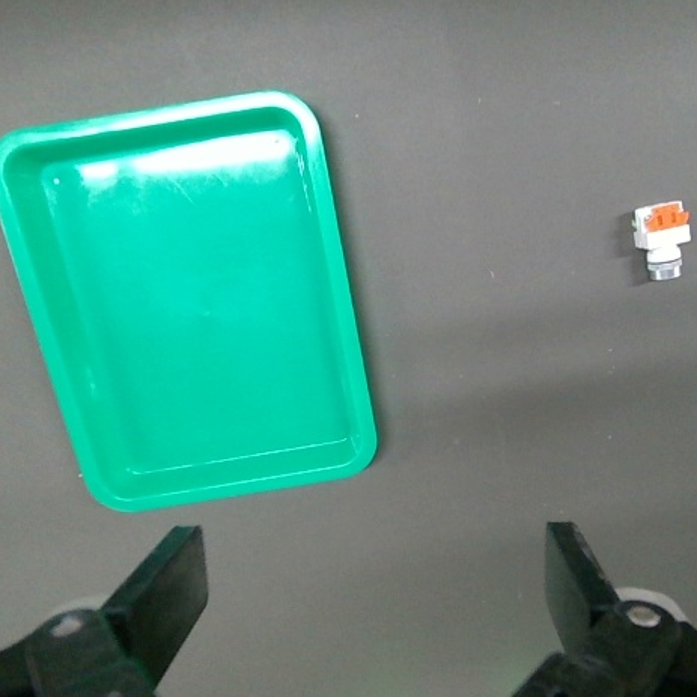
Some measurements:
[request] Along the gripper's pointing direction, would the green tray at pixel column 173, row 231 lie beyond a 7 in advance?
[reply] yes
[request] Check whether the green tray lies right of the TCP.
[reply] no
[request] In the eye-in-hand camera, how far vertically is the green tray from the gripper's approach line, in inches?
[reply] up: 5.0
